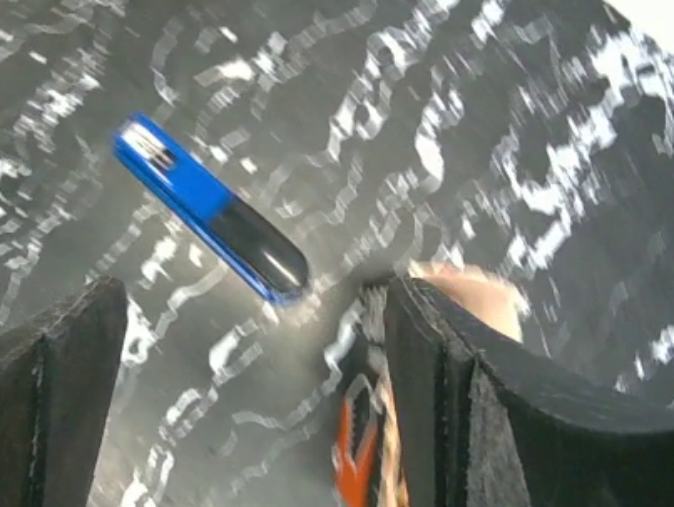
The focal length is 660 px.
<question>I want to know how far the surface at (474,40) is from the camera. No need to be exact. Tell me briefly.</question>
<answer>458 millimetres.</answer>
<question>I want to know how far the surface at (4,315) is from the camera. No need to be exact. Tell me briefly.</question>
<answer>398 millimetres.</answer>
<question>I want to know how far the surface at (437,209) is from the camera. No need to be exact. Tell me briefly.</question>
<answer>446 millimetres.</answer>
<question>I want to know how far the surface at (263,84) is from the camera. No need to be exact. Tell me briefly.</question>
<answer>433 millimetres.</answer>
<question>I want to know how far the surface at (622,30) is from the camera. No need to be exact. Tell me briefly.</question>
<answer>476 millimetres.</answer>
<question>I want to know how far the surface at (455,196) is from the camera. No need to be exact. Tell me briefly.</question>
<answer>448 millimetres.</answer>
